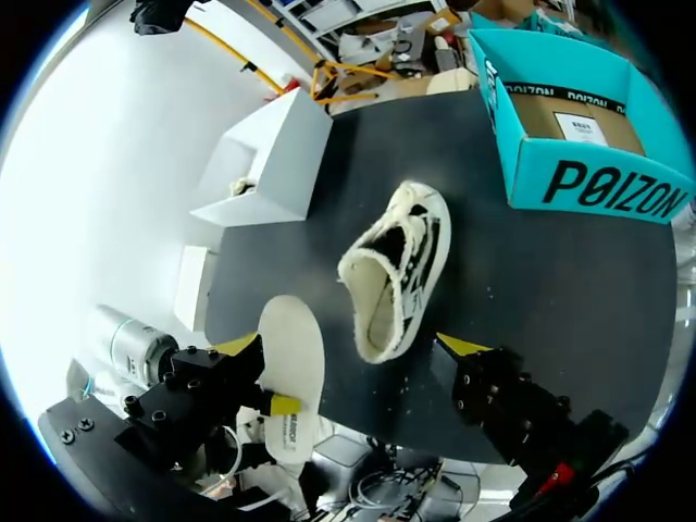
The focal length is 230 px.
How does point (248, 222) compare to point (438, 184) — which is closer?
point (438, 184)

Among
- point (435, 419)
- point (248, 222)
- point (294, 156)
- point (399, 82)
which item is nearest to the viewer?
point (435, 419)

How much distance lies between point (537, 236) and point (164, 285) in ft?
5.85

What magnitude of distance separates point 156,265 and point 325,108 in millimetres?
1922

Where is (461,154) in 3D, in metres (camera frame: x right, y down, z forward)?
(0.192, -0.178, 0.333)

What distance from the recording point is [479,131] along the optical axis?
321 mm

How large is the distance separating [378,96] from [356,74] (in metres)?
0.40

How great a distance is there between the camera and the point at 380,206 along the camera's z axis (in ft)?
1.29

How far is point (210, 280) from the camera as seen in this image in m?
1.04

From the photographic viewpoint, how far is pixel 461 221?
0.31 meters

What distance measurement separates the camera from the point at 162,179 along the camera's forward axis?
1074 mm

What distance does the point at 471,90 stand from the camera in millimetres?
341

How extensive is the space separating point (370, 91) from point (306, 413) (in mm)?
2204

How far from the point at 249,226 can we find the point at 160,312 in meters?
1.24

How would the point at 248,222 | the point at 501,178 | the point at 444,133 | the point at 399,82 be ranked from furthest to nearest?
the point at 399,82, the point at 248,222, the point at 444,133, the point at 501,178

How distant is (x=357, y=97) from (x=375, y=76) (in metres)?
0.29

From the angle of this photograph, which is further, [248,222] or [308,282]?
[248,222]

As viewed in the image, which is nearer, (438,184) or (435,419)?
(435,419)

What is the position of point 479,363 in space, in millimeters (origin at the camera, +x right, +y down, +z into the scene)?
(50, 41, 72)

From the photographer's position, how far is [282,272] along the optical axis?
0.48 meters

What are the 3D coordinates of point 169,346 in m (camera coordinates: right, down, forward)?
(-0.246, 0.119, 0.224)

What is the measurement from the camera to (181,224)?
1245 mm

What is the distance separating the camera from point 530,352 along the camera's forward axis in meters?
0.22
